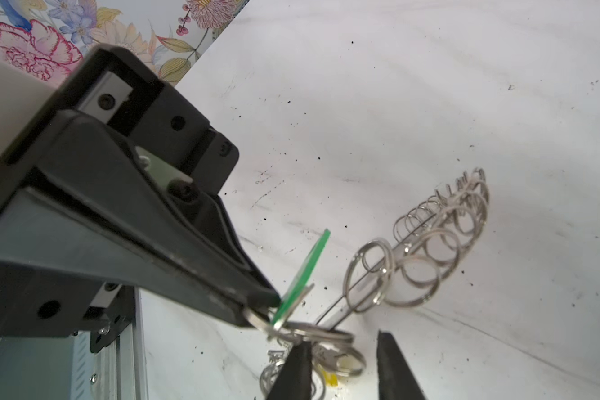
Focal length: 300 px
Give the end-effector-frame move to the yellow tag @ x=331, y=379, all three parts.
left by 0.005 metres; down by 0.128 metres; forward by 0.070 metres

